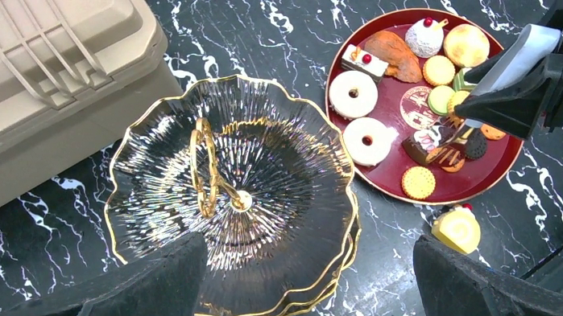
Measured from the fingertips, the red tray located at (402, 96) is 43.7 centimetres away.
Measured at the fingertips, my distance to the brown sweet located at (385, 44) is 44.9 centimetres.
